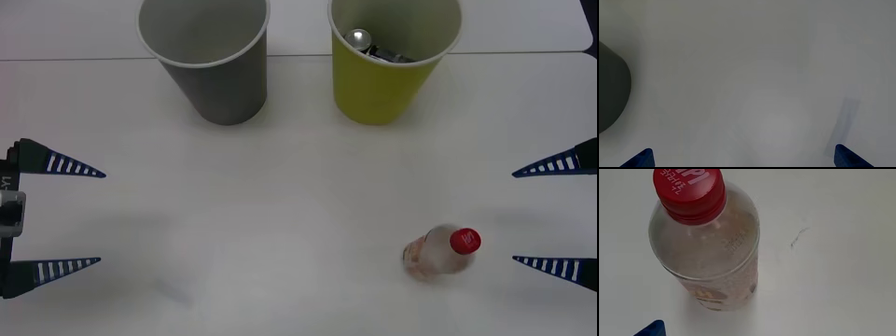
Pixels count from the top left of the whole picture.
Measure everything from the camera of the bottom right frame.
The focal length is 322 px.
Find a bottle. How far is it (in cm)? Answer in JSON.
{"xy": [704, 232], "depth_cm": 16.5}
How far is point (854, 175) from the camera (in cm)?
39.7
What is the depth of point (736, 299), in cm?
27.7
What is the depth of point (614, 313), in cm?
30.4
